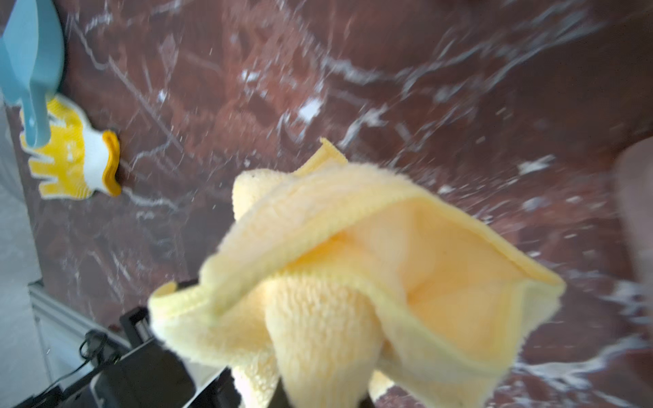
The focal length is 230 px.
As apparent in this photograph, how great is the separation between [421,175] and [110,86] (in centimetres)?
36.1

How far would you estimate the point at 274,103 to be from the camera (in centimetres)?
20.1

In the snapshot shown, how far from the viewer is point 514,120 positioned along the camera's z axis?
144mm

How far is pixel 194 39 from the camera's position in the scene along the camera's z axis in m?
0.22

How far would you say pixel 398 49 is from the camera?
16.0cm

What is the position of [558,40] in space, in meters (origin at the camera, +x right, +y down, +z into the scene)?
(0.136, -0.087, 0.130)

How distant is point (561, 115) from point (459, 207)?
73mm

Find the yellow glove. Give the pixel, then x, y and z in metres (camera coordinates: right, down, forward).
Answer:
[70, 158], at (-0.350, -0.059, 0.320)

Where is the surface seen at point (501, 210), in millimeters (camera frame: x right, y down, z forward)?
(123, 4, 156)

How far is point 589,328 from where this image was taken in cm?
15.0

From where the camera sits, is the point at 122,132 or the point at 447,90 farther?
the point at 122,132

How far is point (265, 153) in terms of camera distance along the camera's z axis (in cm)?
21.4

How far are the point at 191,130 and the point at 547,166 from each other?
0.976ft

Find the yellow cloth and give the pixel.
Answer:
(352, 269)

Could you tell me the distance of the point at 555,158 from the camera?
0.14 meters

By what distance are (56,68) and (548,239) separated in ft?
1.73

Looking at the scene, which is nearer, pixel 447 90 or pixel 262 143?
pixel 447 90

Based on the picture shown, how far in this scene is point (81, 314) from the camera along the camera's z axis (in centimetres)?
41.3

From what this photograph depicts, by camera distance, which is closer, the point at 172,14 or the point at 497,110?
the point at 497,110
